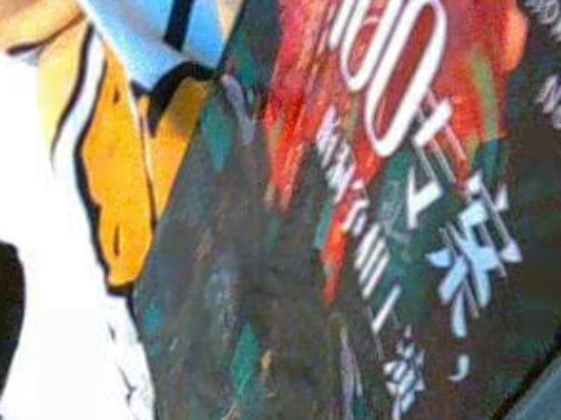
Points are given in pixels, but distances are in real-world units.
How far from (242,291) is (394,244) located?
6.5 cm

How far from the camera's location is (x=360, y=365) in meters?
0.109

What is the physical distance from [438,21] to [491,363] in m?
0.042

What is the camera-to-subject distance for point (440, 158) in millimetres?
94

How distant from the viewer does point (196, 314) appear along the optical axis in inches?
7.48

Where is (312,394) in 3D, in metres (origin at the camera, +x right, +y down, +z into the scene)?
(0.005, 0.030, 0.125)

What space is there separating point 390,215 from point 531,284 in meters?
0.027

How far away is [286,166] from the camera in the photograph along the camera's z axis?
0.451 feet

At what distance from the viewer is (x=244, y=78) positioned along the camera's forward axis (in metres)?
0.164

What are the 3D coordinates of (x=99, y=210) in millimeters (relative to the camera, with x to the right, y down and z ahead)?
(-80, 0, 336)

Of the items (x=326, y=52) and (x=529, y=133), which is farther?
(x=326, y=52)

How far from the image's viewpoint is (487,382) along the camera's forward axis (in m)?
0.082

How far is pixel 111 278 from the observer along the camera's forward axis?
0.328 metres

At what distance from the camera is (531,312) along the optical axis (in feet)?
0.254

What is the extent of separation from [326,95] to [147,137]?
0.403 feet

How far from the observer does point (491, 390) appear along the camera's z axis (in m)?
0.082

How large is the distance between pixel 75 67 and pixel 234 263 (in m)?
0.232

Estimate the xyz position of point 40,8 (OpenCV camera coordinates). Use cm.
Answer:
(-11.4, -9.5, 35.6)

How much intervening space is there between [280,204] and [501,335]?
6.4cm
